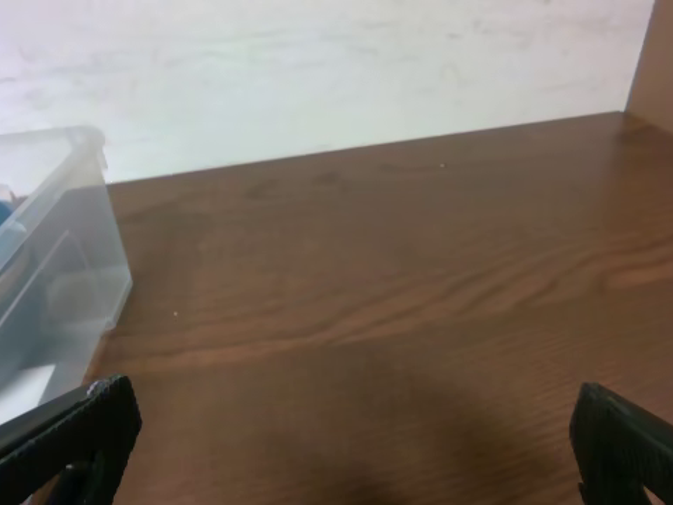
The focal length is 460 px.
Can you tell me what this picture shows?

Two gripper fingers reach in from the lower corners over a mostly empty surface, with part of a see-through plastic container at the left edge and a pale wall behind.

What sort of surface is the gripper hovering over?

It is over a brown surface with a wood-grain look.

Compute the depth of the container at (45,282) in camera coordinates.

about 27.3 centimeters

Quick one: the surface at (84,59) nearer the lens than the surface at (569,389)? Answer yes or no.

no

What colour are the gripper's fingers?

The gripper's fingers are black.

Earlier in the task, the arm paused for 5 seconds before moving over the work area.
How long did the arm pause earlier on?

5 seconds

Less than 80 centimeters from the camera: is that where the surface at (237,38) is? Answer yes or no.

yes

